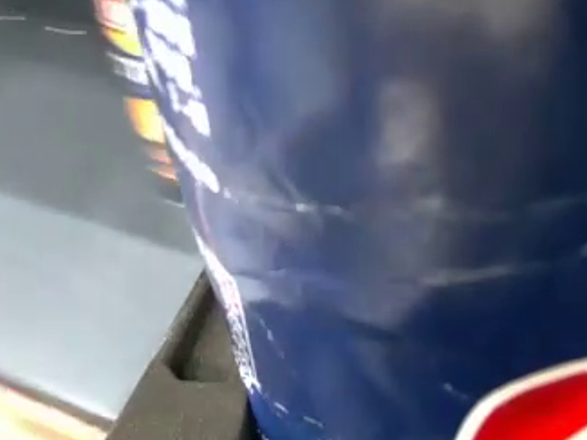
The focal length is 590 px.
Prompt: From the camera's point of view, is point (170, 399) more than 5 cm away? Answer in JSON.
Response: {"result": true}

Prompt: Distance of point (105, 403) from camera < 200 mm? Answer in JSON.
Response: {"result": false}

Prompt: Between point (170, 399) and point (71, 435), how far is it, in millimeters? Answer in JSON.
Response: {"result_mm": 329}

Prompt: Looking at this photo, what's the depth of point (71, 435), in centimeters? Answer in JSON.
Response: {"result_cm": 37.0}

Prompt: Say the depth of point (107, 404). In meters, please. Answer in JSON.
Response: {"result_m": 0.380}

